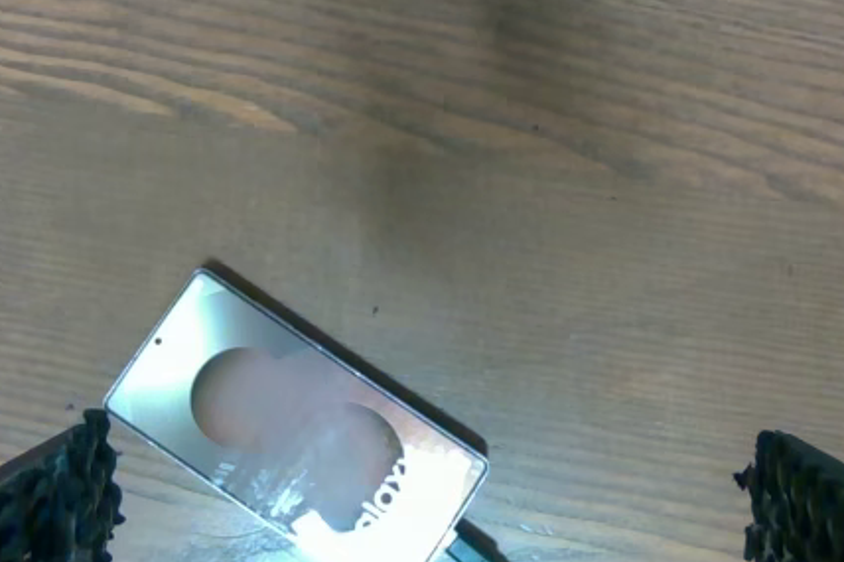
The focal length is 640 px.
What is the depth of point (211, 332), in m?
0.290
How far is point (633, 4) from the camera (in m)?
0.338
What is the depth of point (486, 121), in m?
0.324
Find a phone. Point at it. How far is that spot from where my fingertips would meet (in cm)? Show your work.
Where the fingertips would meet: pixel (443, 468), depth ≈ 9.5 cm
Phone: pixel (239, 395), depth ≈ 28.9 cm
Forward = object depth - fingertip depth = 28.9 - 9.5 = 19.4 cm
Right of the fingertips ≈ -9.4 cm
Down from the fingertips ≈ 3.6 cm
Total distance = √(forward² + right² + down²) = √(19.4² + (-9.4)² + 3.6²) = 21.9 cm
